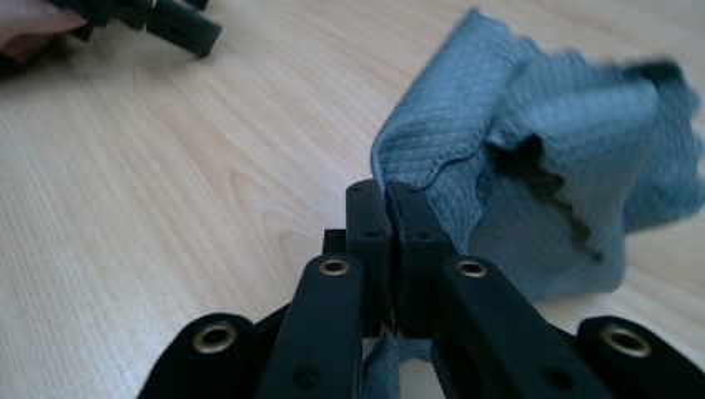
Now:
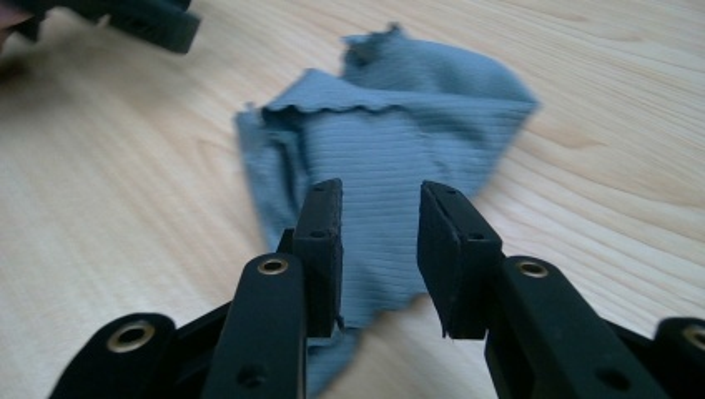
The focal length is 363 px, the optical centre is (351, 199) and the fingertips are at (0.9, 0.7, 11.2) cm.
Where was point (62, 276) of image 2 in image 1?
[76, 301]
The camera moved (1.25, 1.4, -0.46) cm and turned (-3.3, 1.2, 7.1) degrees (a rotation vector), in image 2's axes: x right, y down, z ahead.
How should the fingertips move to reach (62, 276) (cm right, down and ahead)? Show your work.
In image 1: (76, 301)
Lens distortion: small
Corrected for the turn = (76, 301) rotated by (3.3, -1.2, -7.1) degrees = (82, 314)
Shift in y = 314 - 276 = 38 px
Pixels from centre = 314 - 199 = 115 px
Depth = (focal length * move down - pixels from centre * move ahead) / shift = (363 * 1.4 - 115 * (-0.46)) / 38 = (508.2 - (-52.9)) / 38 = 561.1 / 38 = 14.8 cm
Right of the camera ≈ -12.0 cm
Down from the camera ≈ 3.2 cm
From the fingertips = (right, down, depth) - fingertips = (-12.0, 3.2, 14.8) - (0.9, 0.7, 11.2) = (-12.9, 2.5, 3.6) cm
Between the fingers? no
